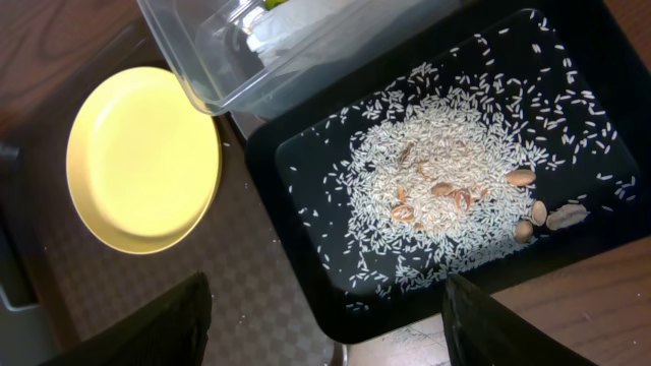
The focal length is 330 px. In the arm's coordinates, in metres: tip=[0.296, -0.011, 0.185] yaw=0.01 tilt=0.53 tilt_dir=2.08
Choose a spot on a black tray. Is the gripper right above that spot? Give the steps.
Black tray: at (611, 69)
Spot straight below the gripper: (384, 231)
Error right in the image ≈ 0.156 m
Error up in the image ≈ 0.118 m
Image right, in the arm's axes = (cos(yaw), sin(yaw)) = (cos(0.01), sin(0.01)) = (1.000, 0.010)
Image up, in the arm's axes = (-sin(yaw), cos(yaw)) = (-0.010, 1.000)
Move = error right × image right + error up × image up = 0.156 × (1.000, 0.010) + 0.118 × (-0.010, 1.000) = (0.155, 0.120) m
New position = tip + move = (0.296, -0.011) + (0.155, 0.120) = (0.451, 0.109) m
Distance to move = √(0.155² + 0.120²) = 0.196 m
Lined up (within 0.02 m)? 0.196 ≥ 0.02, so no
